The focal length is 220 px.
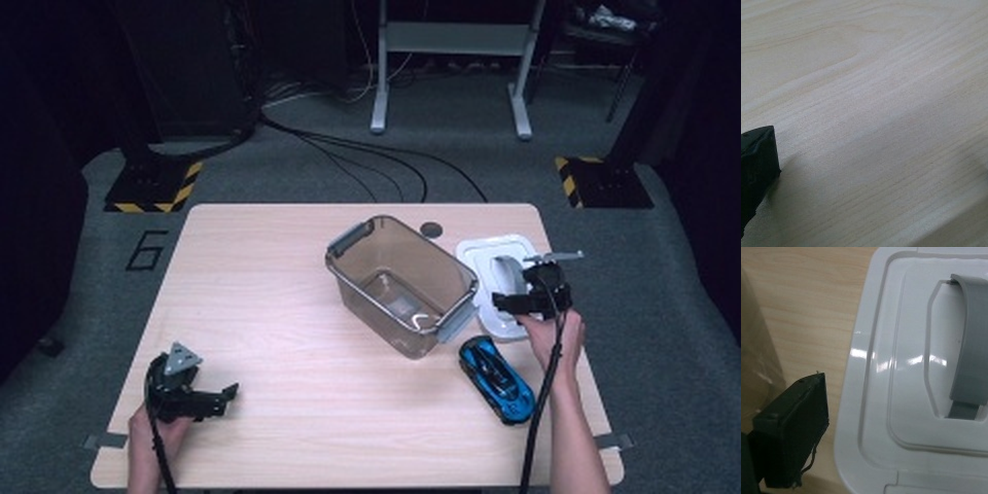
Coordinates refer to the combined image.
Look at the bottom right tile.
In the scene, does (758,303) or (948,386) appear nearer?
(948,386)

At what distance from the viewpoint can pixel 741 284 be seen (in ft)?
0.816

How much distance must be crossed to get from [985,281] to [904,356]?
8.1 cm

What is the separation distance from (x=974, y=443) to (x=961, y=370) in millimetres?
50

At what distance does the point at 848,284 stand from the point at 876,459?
0.165 meters

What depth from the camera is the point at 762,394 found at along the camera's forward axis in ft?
0.627

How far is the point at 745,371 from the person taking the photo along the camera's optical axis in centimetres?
20.2

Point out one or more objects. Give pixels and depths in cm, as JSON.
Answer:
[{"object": "grey handle", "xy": [979, 344], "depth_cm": 12.9}, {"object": "lid", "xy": [892, 365], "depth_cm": 17.2}]

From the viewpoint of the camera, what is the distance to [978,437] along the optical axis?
0.455ft

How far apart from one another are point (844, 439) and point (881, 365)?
60mm

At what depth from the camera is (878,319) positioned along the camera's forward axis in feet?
0.633

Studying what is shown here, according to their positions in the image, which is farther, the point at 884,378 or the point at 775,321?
the point at 775,321

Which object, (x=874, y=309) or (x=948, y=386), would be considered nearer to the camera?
(x=948, y=386)

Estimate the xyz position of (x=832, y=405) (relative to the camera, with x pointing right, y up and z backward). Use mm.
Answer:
(-24, -27, -177)

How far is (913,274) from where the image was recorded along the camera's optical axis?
20.8 cm

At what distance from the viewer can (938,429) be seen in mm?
147

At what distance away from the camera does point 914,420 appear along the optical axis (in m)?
0.153

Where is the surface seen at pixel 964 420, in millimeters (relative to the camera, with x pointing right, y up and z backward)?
(68, -34, -144)
